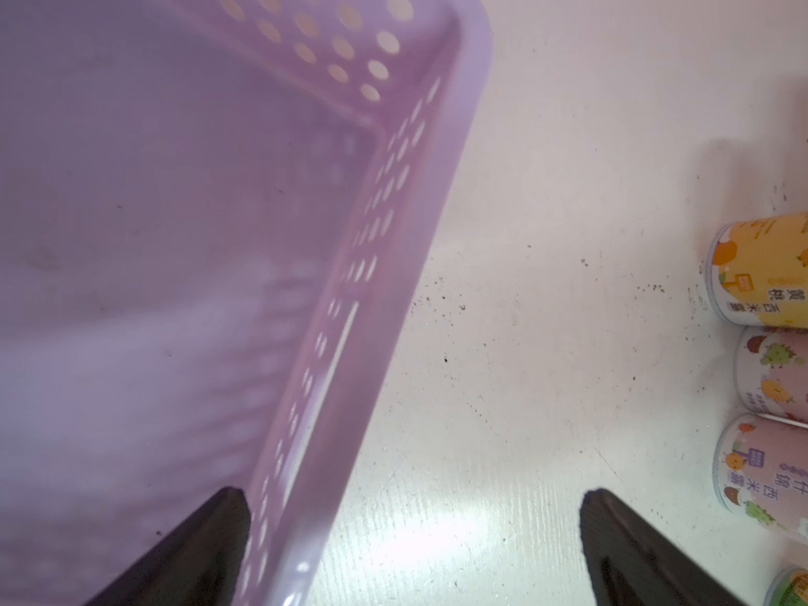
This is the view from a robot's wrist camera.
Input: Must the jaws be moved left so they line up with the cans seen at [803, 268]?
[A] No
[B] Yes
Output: A
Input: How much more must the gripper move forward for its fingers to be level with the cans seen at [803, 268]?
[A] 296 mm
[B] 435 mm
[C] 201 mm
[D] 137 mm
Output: D
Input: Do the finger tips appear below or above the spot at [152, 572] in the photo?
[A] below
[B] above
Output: B
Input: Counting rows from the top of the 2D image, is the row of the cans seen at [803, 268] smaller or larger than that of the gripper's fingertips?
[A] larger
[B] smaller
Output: B
